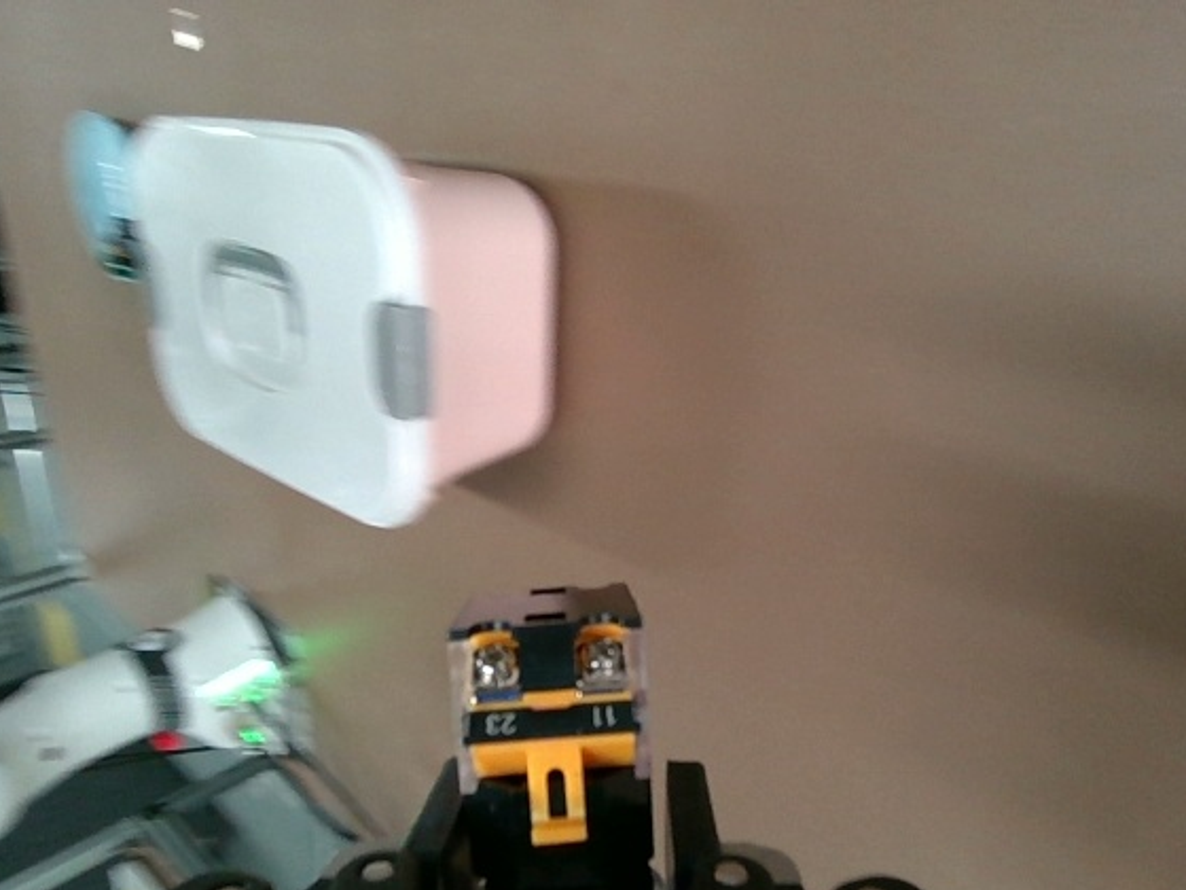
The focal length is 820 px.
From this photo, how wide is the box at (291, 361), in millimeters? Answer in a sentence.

The box at (291, 361) measures 229 mm across.

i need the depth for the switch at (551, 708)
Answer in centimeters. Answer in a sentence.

The switch at (551, 708) is at a depth of 13.3 cm.

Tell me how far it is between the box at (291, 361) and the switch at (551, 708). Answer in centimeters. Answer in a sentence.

The actual distance between the box at (291, 361) and the switch at (551, 708) is close to 46.6 cm.

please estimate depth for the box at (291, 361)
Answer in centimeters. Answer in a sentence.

The distance between the lens and the box at (291, 361) is 52.9 cm.

